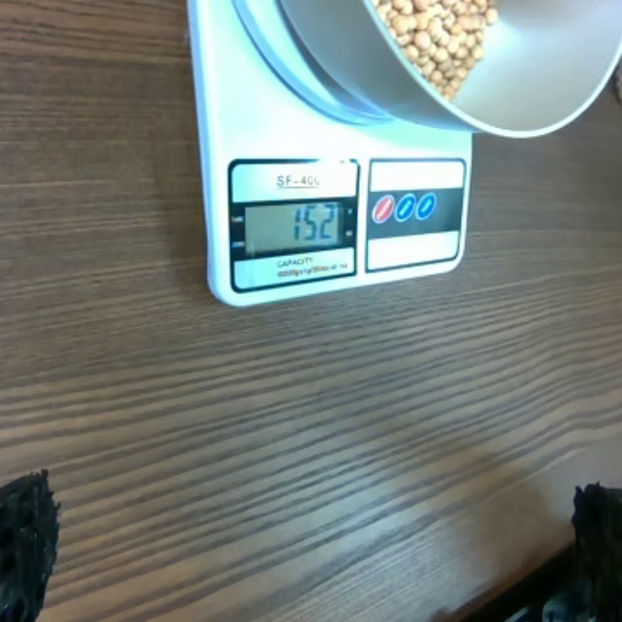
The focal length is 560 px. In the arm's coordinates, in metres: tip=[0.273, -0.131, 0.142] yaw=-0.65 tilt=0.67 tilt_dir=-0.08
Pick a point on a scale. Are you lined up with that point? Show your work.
Scale: at (329, 225)
Where the gripper would land if lowered straight down: (108, 358)
Error right in the picture ~ 0.095 m
Error up in the picture ~ 0.056 m
Picture right, in the arm's axes = (cos(yaw), sin(yaw)) = (cos(-0.65), sin(-0.65)) = (0.796, -0.605)
Picture up, in the arm's axes = (-sin(yaw), cos(yaw)) = (0.605, 0.796)
Move = error right * picture right + error up * picture up = 0.095 * (0.796, -0.605) + 0.056 * (0.605, 0.796) = (0.110, -0.013) m
Goal = tip + move = (0.273, -0.131) + (0.110, -0.013) = (0.383, -0.144) m
Distance to move = sqrt(0.110**2 + (-0.013)**2) = 0.111 m
Lined up (within 0.02 m)? 0.111 >= 0.02, so no
